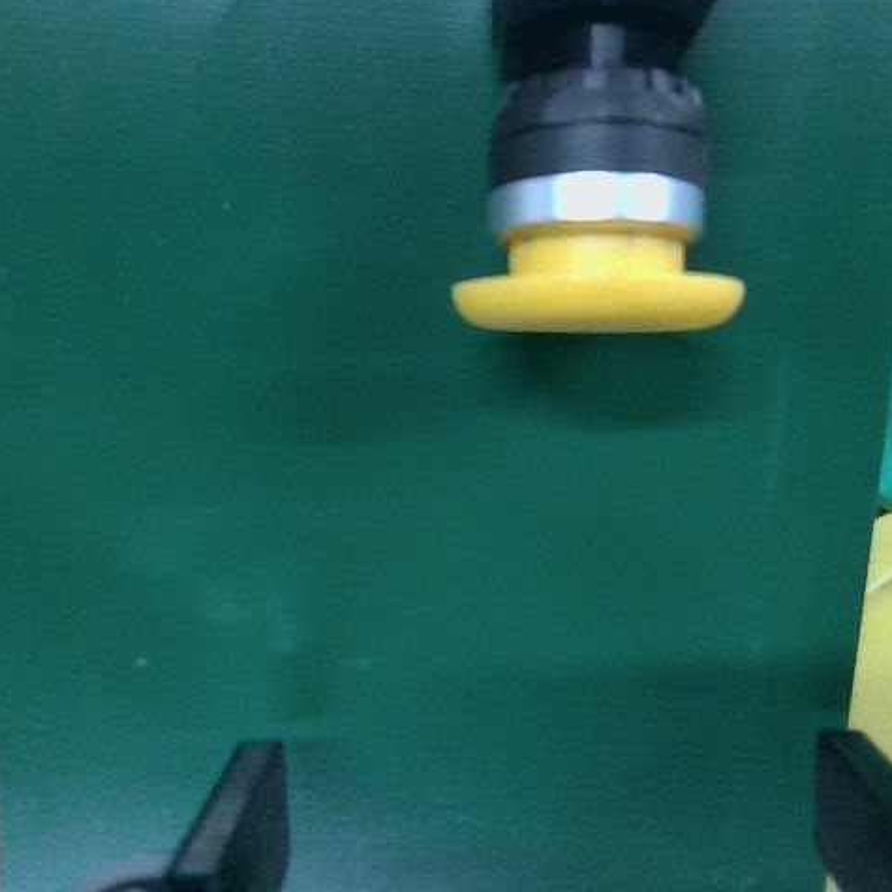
- the button depth (millimetres): 112
- L/R offset from the jaws to the button (millimetres; count right as positive): 4
- Own-frame vertical fingertip shift toward the button: up
